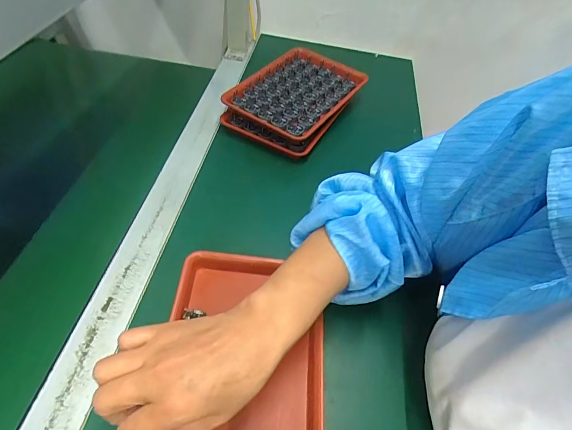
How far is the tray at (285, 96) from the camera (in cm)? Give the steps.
Opposite edges: (242, 129), (341, 63)
Physical span ≈ 19.7 cm
Span in pixels = sqrt((341 - 242)^2 + (129 - 63)^2) = 119 px
Focal length ≈ 360 px
Distance = focal length * physical span / span in pixels = 360 * 19.7 / 119 = 59.6 cm
